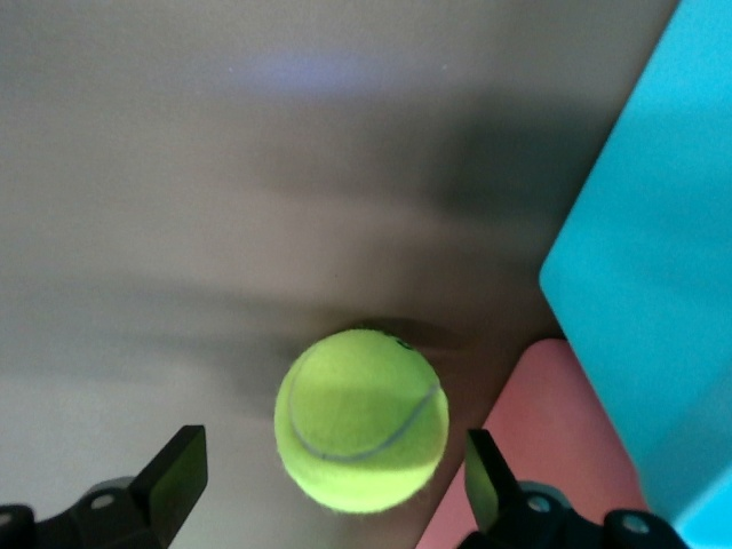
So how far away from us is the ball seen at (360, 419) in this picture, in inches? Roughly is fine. 6 in
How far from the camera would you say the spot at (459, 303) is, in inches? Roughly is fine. 7 in
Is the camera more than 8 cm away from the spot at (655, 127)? yes
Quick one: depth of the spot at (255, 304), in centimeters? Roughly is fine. 18 cm
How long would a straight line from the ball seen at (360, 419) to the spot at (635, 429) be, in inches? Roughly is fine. 3 in
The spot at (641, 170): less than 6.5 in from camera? yes
